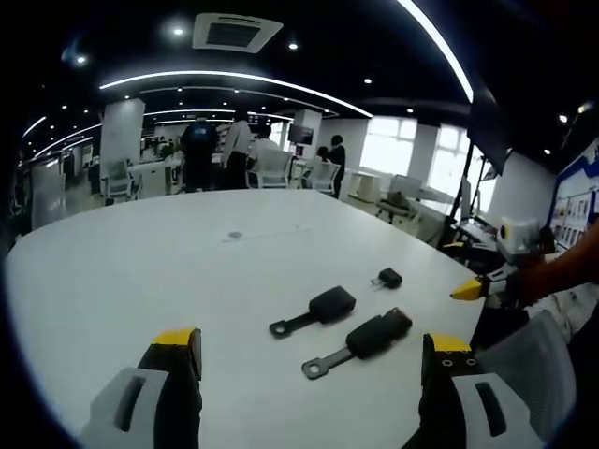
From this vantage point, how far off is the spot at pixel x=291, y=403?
17.9 centimetres.

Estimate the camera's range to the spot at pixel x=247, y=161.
253.7 centimetres.

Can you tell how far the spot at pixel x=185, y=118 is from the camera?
437.4 centimetres.

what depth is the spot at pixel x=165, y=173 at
232.3 centimetres.

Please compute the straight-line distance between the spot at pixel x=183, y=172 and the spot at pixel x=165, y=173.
47.7 centimetres.

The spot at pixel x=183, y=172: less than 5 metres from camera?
Yes.

